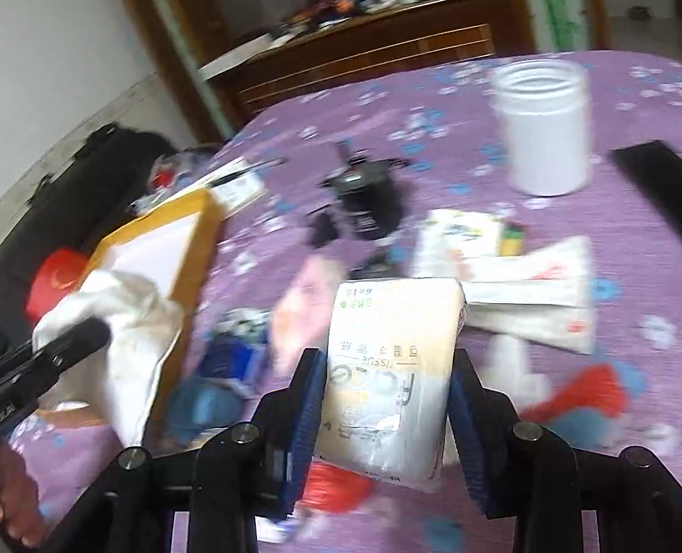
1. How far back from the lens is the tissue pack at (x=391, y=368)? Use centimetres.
Approx. 11 cm.
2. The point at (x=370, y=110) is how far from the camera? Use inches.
Approx. 23 in.
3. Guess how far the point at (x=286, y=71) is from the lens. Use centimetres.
Approx. 125 cm.
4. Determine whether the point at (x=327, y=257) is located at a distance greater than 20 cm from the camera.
Yep.
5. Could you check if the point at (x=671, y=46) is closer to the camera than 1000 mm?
Nope.
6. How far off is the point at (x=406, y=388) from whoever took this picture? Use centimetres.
Approx. 10 cm.
